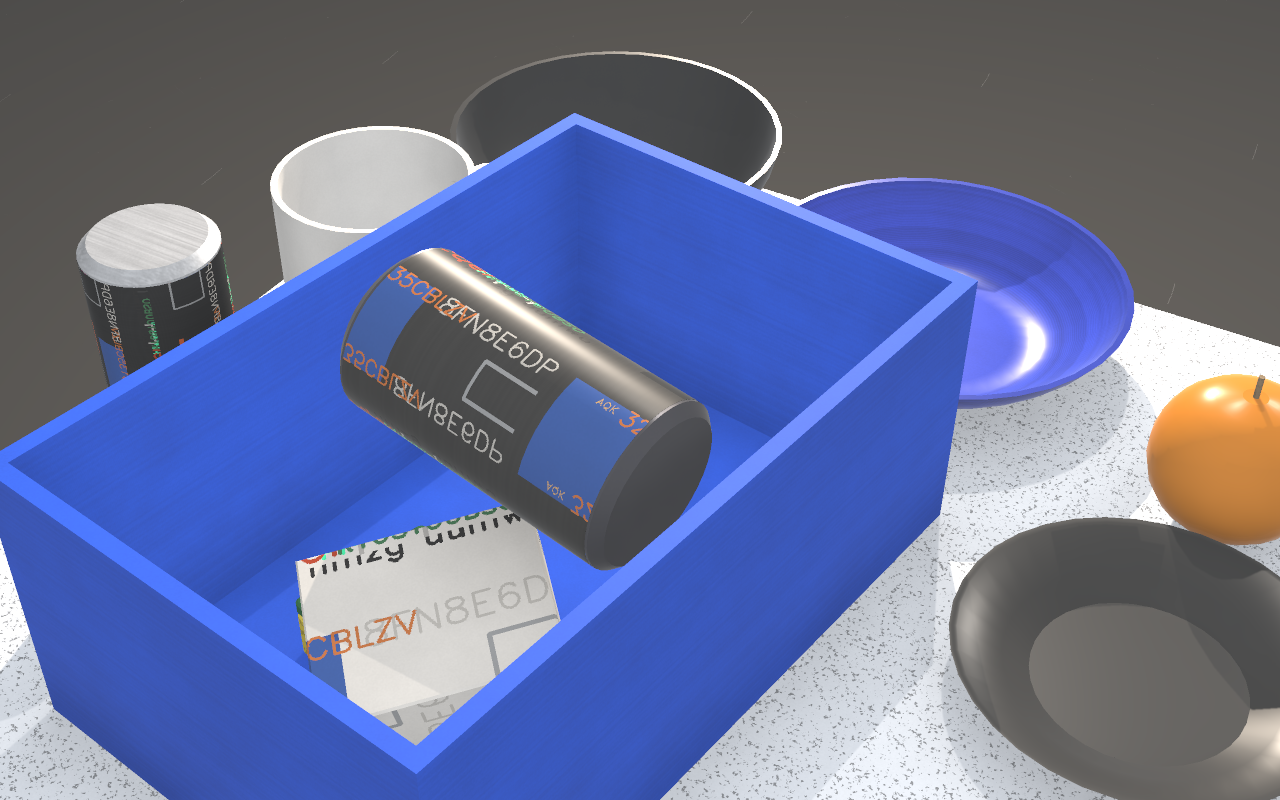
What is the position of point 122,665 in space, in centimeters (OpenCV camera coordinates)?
(-17.1, 8.8, 55.9)

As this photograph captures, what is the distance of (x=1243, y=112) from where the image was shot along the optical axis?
2.412 m

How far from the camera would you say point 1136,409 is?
30.33 inches

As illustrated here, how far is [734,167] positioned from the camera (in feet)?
2.910

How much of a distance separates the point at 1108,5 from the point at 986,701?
2.276m

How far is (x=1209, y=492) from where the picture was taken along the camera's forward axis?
0.667 meters

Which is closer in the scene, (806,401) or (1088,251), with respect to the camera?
(806,401)

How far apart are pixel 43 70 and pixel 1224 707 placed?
2.229m

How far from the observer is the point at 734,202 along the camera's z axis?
69.1cm

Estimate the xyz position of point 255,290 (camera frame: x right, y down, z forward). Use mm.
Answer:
(-465, -133, 2051)

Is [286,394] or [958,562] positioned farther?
[958,562]

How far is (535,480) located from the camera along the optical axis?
55.5 centimetres

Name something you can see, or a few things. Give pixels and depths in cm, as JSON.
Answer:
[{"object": "box", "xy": [426, 615], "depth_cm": 57.7}, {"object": "plate", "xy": [1127, 658], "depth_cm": 64.7}]

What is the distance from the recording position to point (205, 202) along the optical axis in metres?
2.204

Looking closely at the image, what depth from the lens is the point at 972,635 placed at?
25.11 inches

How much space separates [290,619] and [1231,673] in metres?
0.361

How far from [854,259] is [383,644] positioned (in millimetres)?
238
